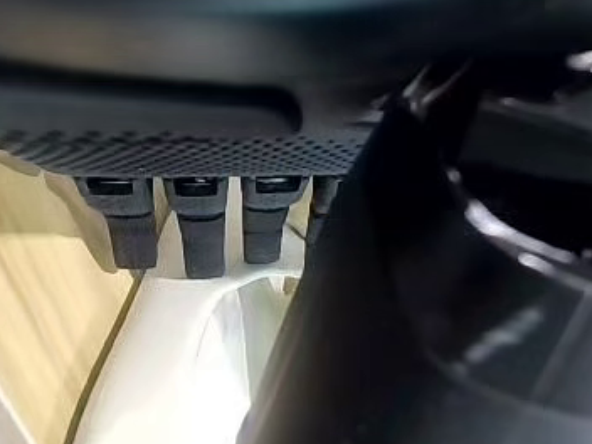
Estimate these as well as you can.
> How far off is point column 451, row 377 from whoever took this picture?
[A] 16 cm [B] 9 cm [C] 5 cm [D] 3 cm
[C] 5 cm
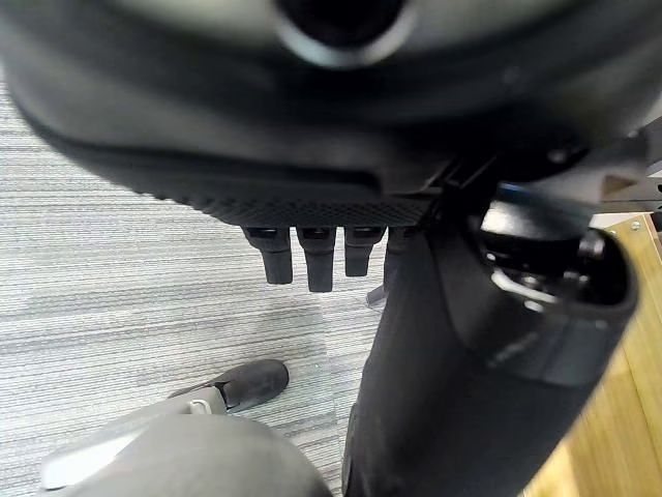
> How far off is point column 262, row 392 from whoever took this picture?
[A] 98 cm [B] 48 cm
[B] 48 cm
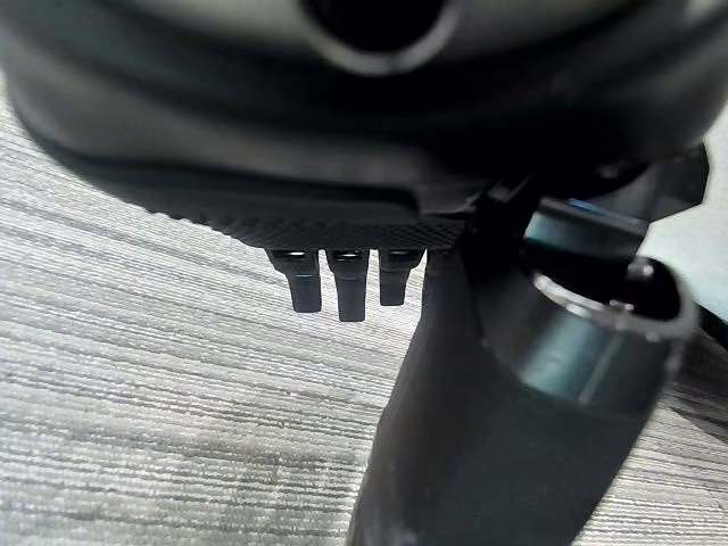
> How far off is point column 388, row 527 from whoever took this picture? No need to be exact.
7 cm
